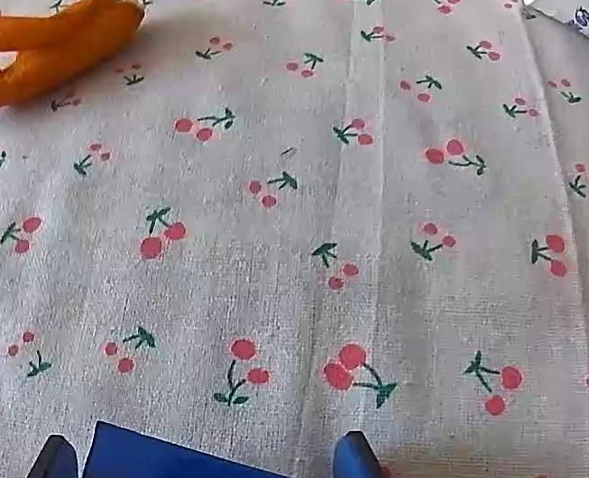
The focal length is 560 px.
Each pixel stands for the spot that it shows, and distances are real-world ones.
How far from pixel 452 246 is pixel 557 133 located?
0.065 meters

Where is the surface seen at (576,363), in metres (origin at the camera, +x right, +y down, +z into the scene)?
(0.079, 0.031, 0.136)

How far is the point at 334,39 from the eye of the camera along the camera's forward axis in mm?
197

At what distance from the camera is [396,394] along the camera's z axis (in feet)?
0.439

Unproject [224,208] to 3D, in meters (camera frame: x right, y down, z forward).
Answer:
(-0.020, -0.009, 0.161)

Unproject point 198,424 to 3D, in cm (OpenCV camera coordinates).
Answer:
(-2.3, 4.6, 13.0)

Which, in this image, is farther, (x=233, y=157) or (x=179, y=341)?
(x=233, y=157)

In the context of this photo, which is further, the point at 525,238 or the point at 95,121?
the point at 95,121

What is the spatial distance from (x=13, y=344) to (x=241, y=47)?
0.129 m

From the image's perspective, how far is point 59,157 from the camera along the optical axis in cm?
17.3

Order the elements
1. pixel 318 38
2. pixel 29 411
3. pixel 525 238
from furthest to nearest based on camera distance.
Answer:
pixel 318 38 → pixel 525 238 → pixel 29 411

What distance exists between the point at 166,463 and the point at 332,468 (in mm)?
43

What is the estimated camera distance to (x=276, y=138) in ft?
0.571

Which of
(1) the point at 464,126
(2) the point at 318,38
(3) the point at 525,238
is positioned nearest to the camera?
(3) the point at 525,238

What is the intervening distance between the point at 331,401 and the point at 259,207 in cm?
6.0

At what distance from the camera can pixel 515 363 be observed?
5.40 inches

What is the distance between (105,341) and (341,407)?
6.5 centimetres

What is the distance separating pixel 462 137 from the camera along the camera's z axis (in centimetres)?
17.4

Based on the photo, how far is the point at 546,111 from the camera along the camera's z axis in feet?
0.591

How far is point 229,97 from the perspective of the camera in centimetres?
18.3

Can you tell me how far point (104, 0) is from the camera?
0.608 ft

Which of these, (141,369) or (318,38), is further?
(318,38)

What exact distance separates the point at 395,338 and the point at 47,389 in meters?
0.093
